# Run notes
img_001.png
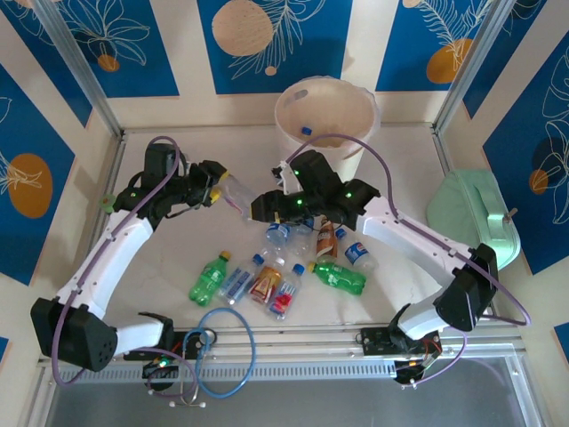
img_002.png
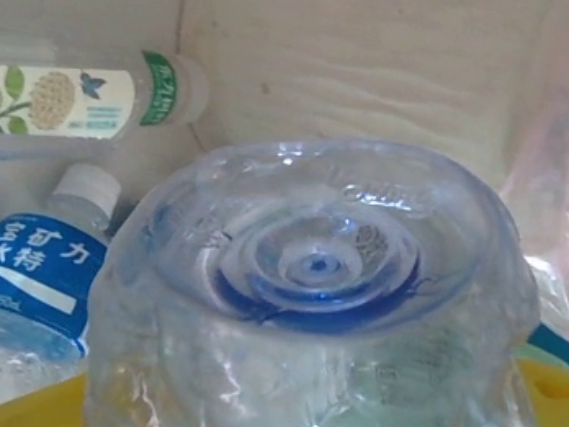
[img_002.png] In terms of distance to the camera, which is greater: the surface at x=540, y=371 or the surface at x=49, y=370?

the surface at x=49, y=370

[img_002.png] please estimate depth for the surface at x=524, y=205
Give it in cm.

26.0 centimeters

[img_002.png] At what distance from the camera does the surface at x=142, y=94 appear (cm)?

30.4 centimeters

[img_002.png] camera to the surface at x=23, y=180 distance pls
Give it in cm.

32.8 centimeters

